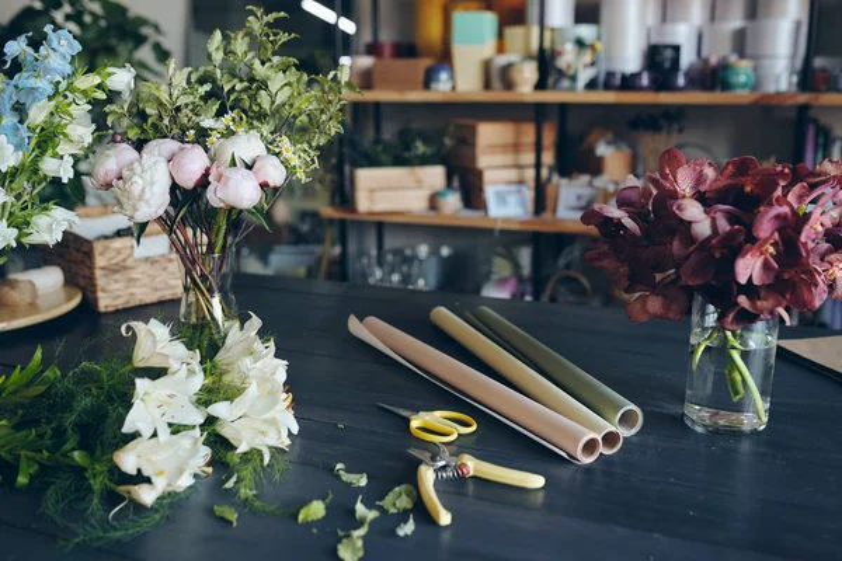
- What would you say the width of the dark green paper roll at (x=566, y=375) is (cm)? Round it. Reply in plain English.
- The dark green paper roll at (x=566, y=375) is approximately 4cm in width.
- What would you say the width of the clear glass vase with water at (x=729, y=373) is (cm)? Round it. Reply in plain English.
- The clear glass vase with water at (x=729, y=373) is approximately 14cm in width.
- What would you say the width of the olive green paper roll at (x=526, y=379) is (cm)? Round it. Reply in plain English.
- The olive green paper roll at (x=526, y=379) is approximately 4cm in width.
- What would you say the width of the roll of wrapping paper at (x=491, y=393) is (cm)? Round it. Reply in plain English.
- The roll of wrapping paper at (x=491, y=393) is approximately 4cm in width.
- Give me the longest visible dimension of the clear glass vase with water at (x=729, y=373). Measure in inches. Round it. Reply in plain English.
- The maximum extent of the clear glass vase with water at (x=729, y=373) is roughly 8in.
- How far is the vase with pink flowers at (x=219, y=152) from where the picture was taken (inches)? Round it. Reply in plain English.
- The distance between the lens and the vase with pink flowers at (x=219, y=152) is 85in.
